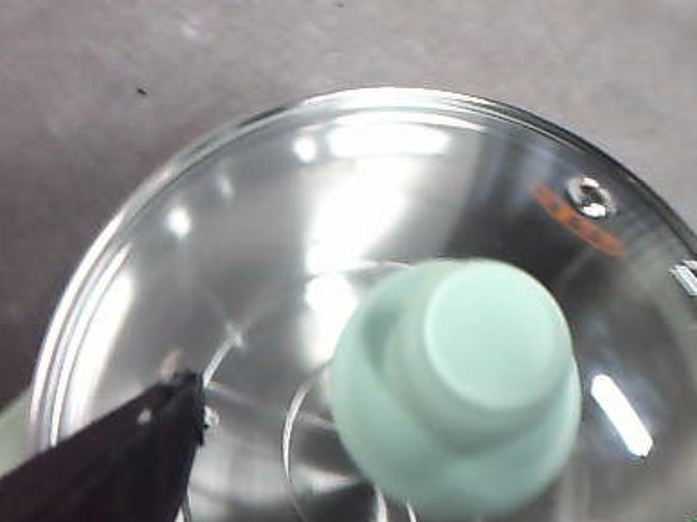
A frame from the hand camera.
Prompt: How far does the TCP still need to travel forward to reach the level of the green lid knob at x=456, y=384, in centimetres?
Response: About 1.0 cm.

